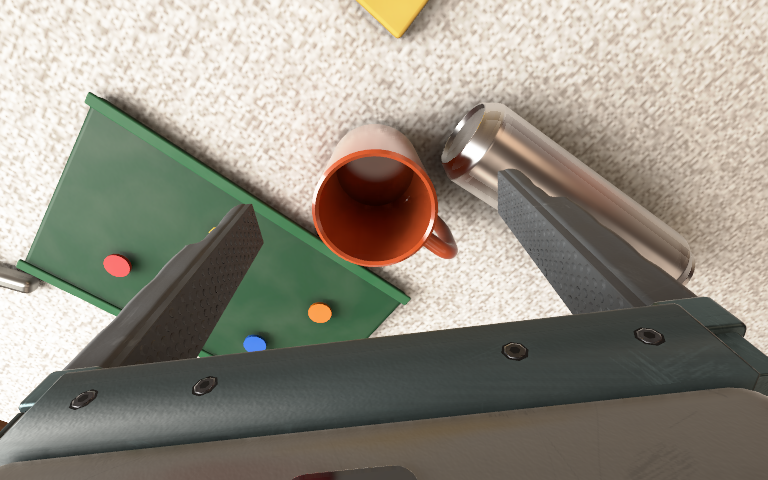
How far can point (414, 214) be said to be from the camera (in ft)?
0.909

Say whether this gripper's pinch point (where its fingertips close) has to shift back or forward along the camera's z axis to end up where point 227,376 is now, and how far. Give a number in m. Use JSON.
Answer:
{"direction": "back", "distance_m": 0.132}

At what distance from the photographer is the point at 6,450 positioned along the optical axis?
2.61 inches

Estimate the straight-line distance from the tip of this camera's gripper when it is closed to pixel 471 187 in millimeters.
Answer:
101

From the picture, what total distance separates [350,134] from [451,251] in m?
0.114

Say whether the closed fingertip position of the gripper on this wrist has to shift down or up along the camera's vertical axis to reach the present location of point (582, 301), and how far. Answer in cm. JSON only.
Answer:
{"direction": "down", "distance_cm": 3.6}

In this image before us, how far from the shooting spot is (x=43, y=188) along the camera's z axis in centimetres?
32.5

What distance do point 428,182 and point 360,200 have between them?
114 millimetres

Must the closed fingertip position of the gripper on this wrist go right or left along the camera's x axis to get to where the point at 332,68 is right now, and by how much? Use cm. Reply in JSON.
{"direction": "left", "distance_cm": 3.4}

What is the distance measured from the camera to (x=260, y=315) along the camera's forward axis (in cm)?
37.5

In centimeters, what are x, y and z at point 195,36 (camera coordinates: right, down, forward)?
(-13.6, -14.6, 27.8)

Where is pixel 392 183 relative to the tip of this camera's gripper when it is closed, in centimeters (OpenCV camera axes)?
(1.1, -3.0, 11.6)

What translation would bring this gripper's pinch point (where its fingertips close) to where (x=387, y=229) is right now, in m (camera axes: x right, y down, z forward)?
(0.007, 0.009, 0.080)

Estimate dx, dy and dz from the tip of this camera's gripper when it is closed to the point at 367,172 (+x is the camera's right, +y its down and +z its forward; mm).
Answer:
(-10, -38, 111)

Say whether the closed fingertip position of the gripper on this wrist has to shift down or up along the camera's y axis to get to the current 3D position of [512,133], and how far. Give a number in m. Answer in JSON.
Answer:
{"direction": "up", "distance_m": 0.054}

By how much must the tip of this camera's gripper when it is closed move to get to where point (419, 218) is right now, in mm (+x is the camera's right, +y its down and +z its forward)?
(28, 3, 55)

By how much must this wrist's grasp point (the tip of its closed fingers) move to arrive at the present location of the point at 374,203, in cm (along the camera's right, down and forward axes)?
(-0.4, -1.4, 12.3)

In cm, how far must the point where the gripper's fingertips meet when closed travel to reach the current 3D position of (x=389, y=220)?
9.3

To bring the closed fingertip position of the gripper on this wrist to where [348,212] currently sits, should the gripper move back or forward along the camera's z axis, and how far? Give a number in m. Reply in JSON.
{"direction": "forward", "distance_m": 0.093}

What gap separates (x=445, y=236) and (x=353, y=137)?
0.097 m
